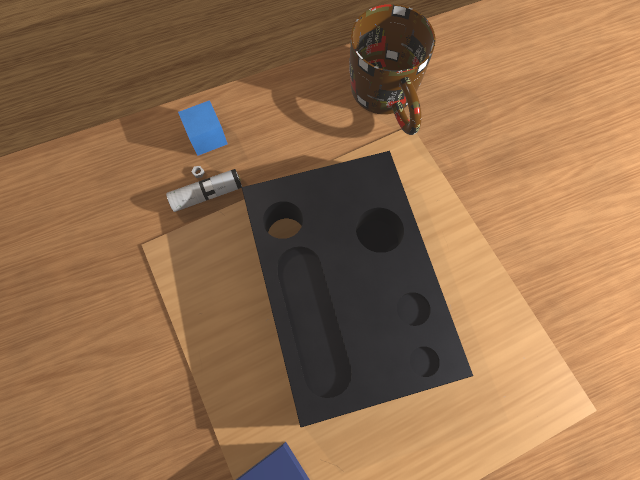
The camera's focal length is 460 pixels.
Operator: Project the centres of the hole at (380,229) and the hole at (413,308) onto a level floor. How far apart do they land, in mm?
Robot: 68
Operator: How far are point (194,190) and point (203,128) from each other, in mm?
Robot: 57
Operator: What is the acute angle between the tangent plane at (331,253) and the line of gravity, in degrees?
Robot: 90
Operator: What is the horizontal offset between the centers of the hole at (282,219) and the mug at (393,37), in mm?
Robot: 184
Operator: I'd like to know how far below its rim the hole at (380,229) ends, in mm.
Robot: 29
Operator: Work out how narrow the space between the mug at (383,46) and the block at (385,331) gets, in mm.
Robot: 28
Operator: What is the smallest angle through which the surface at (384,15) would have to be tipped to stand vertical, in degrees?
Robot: 1
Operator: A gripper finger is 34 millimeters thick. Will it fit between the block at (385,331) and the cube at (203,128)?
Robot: Yes
